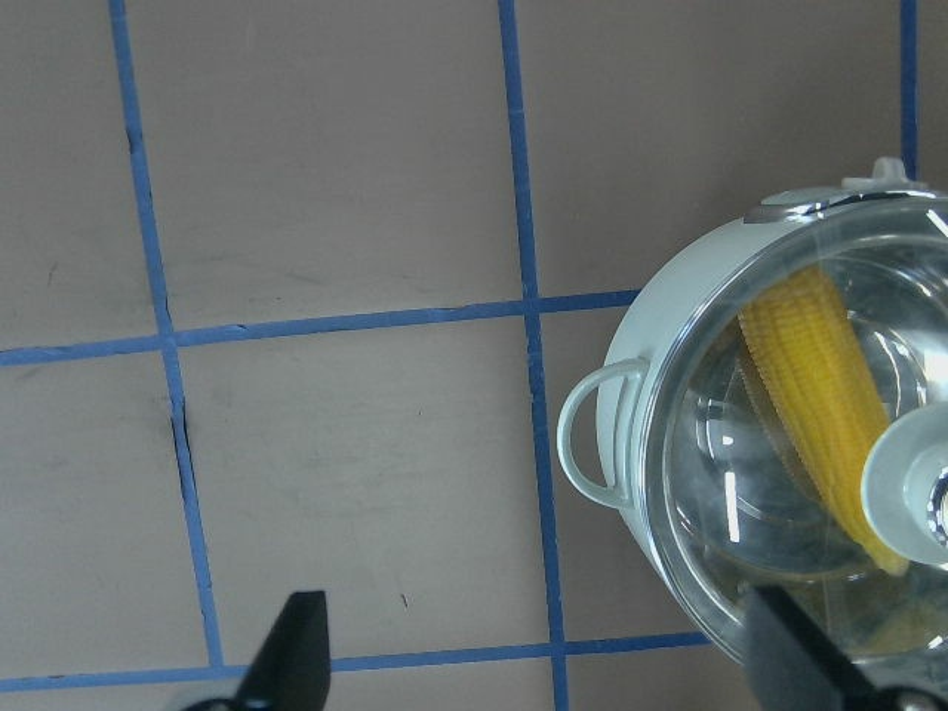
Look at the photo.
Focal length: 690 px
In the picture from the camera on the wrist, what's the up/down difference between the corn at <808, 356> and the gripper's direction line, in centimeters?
3.8cm up
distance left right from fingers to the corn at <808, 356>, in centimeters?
15.6cm to the right
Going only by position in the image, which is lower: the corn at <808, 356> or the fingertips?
the fingertips
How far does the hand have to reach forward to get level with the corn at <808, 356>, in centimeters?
about 19.5cm
